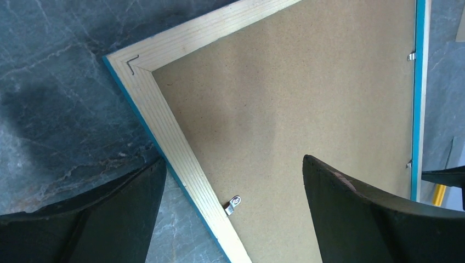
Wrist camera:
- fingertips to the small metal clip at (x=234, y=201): 5 cm
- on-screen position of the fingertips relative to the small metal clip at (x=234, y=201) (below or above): above
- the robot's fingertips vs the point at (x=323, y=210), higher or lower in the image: higher
